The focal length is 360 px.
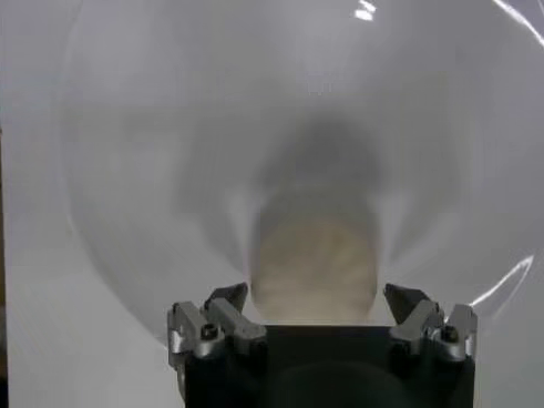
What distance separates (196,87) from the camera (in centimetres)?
23.8

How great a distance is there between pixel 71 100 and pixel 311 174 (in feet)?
0.506

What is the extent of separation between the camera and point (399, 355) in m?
0.145

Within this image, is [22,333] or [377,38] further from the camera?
[22,333]

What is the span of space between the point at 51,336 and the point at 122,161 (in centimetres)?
13.1

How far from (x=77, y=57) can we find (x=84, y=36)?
1.3 centimetres

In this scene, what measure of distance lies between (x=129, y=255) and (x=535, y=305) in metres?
0.295

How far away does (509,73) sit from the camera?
227 mm

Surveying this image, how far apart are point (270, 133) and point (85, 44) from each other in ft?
0.395

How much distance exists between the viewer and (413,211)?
24.6 cm

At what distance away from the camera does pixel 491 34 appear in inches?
8.83

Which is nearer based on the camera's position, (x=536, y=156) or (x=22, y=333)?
(x=536, y=156)

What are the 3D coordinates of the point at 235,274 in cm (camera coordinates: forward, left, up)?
(25.1, 2.4, -4.8)

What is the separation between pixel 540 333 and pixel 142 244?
0.297 meters

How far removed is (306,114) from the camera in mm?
241

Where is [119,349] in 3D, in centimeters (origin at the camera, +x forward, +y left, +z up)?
(25.8, 10.5, -10.1)

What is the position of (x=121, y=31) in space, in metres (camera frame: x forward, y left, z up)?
(0.224, 0.090, 0.103)

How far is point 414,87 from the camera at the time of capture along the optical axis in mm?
237

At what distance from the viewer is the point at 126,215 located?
0.244m

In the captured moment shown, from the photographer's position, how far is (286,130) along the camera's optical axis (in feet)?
0.794
